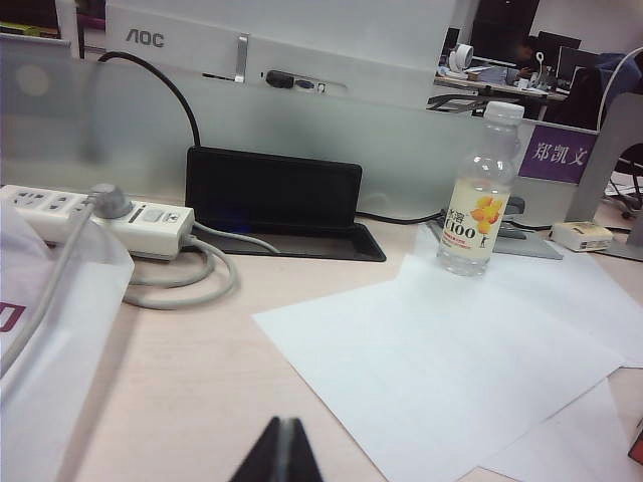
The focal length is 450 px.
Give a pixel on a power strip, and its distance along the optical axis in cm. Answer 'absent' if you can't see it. 149,233, 45.6 cm
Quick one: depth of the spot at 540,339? 46.8 cm
